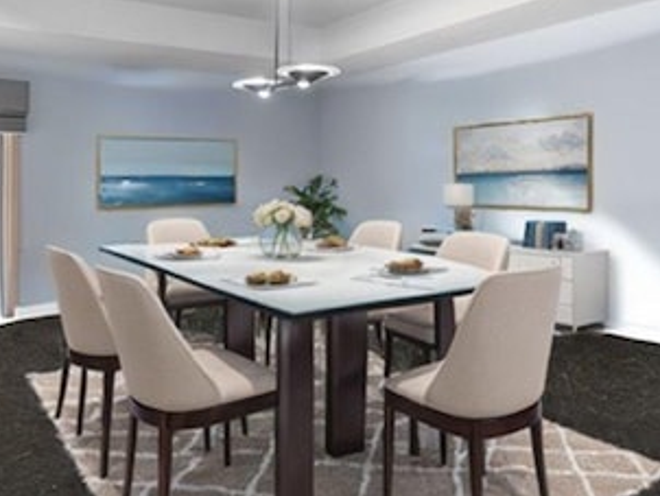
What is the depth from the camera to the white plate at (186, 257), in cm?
316.6
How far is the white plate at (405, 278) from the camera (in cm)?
263.1
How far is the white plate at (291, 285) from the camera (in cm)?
233.0
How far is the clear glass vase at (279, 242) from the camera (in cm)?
319.1
